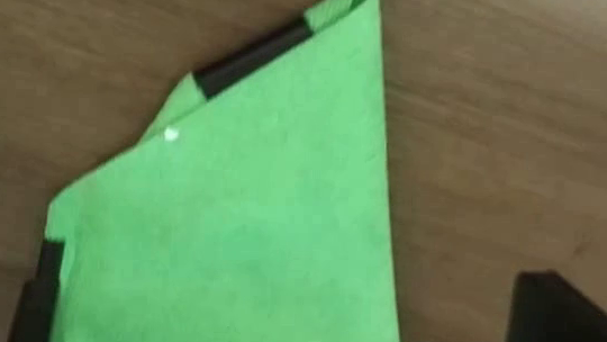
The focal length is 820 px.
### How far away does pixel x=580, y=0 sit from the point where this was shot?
Approximately 14.3 inches

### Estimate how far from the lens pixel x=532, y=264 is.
Approximately 15.0 inches

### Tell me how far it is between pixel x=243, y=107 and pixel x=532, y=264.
Approximately 5.7 inches

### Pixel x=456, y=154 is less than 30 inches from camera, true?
Yes

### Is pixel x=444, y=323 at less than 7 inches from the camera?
No

